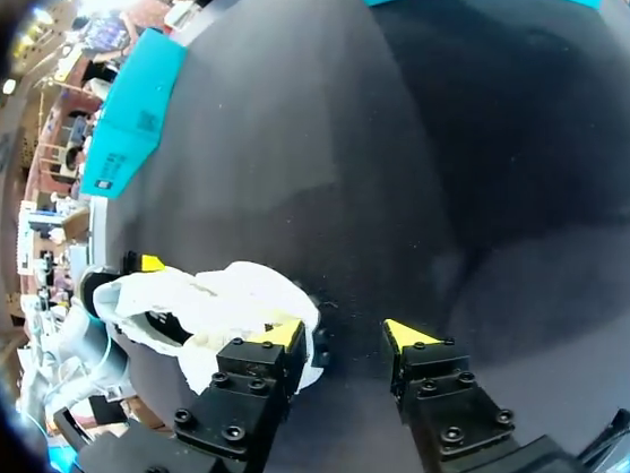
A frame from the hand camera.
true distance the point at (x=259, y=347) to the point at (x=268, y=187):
0.151 m
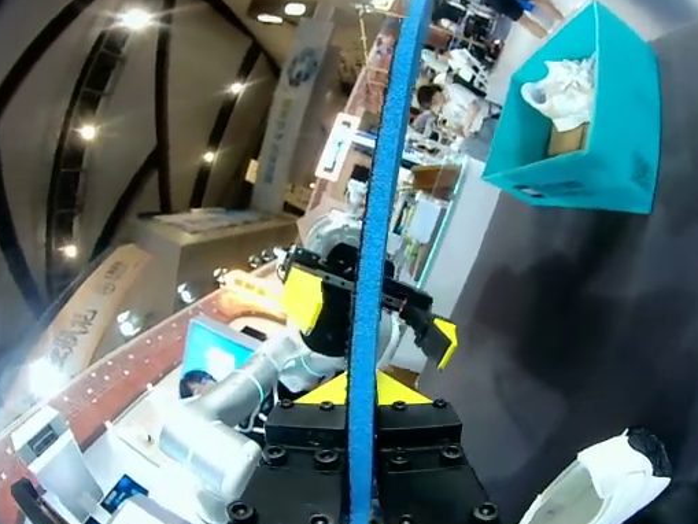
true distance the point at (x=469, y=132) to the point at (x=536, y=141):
1.770 m
